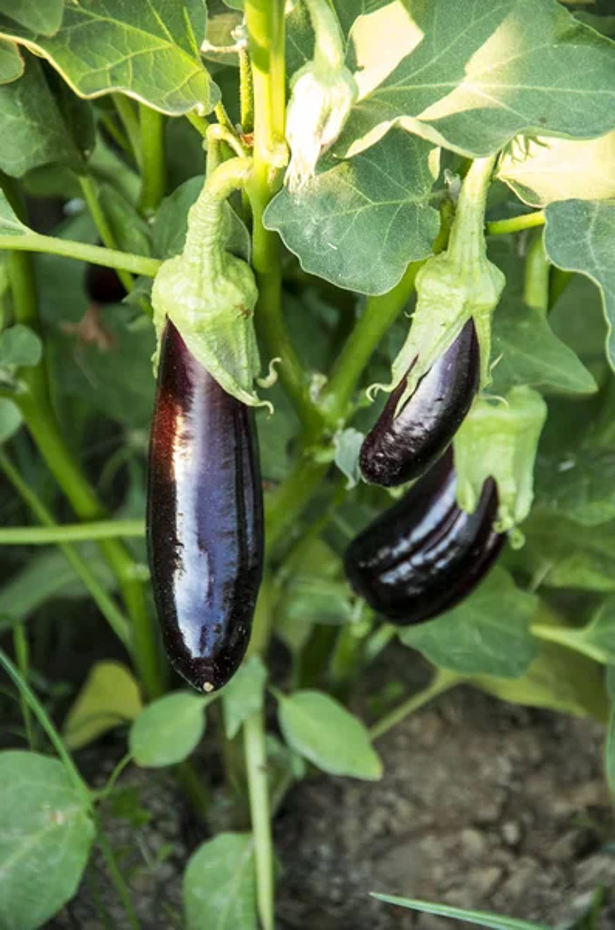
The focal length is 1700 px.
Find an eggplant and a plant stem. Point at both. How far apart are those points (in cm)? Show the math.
Eggplant: at (203, 520), depth ≈ 70.7 cm
Plant stem: at (261, 814), depth ≈ 87.2 cm
Offset across the image ≈ 15.7 cm
Depth offset = 87.2 - 70.7 = 16.5 cm
Straight-line distance = √(offset across the image² + depth offset²) = √(15.7² + 16.5²) = 22.8 cm
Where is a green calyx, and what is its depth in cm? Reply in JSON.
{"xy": [453, 292], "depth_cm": 65.9}
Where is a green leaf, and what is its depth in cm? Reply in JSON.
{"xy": [361, 216], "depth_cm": 66.0}
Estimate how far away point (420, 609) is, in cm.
83.3
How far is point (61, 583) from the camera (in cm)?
104.9
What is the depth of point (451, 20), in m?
0.657
